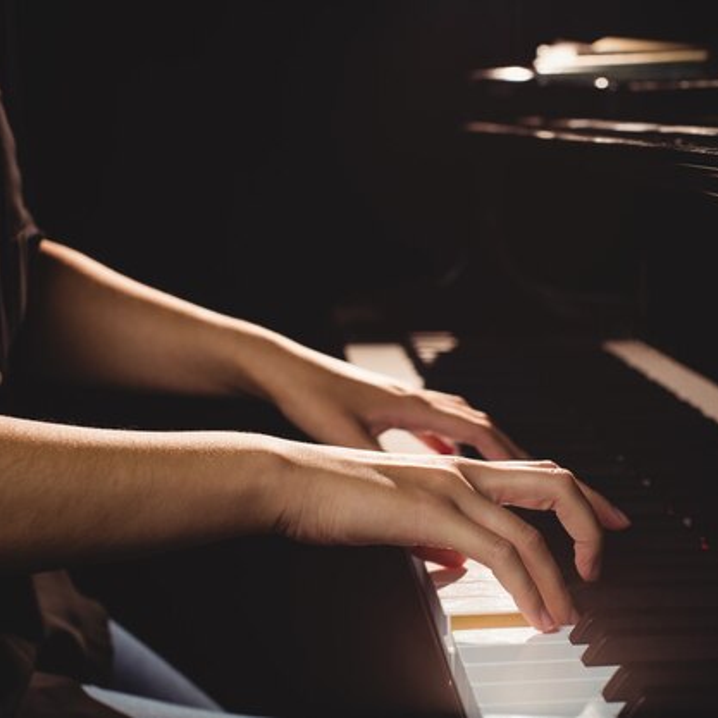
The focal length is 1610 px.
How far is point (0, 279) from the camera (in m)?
0.846
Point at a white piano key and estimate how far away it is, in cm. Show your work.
Position in the image: (538, 672)
Edges: (467, 672), (617, 668)
Apparent span = √((617 - 467)² + (672 - 668)²) = 150 px
Real span ≈ 5.8 cm
Distance = focal length × real span / apparent span = 1610 × 5.8 / 150 = 62.3 cm
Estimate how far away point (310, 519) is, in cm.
62.7
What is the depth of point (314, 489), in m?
0.625
